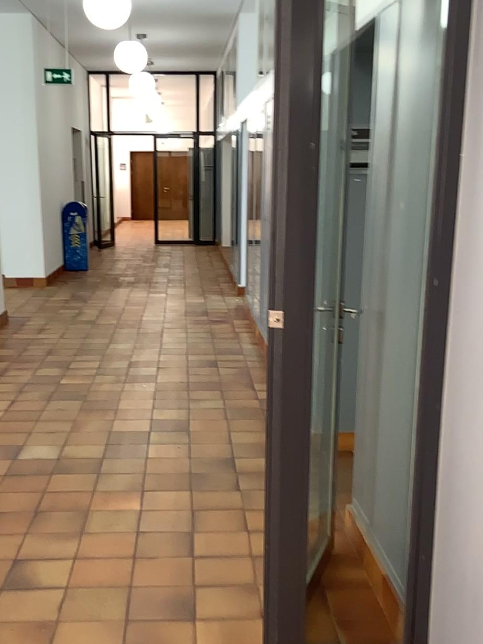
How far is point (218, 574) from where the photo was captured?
3.34 meters

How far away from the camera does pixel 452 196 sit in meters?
2.37

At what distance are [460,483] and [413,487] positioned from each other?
1.38 feet

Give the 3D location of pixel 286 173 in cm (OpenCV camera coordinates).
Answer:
(13, -43, 248)

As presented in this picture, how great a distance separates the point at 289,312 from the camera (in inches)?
100

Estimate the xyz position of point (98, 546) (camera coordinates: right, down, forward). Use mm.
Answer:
(-611, 964, 3559)

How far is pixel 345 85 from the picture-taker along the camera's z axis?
455cm

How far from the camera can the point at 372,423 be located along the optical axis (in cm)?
328

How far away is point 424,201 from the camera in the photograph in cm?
287

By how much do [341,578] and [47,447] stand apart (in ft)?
7.52

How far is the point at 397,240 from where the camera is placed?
9.75 ft

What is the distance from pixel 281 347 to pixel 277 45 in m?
0.86

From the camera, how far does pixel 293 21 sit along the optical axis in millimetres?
2343

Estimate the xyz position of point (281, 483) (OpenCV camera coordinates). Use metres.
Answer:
(0.13, 0.50, 2.62)

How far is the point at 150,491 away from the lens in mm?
4195
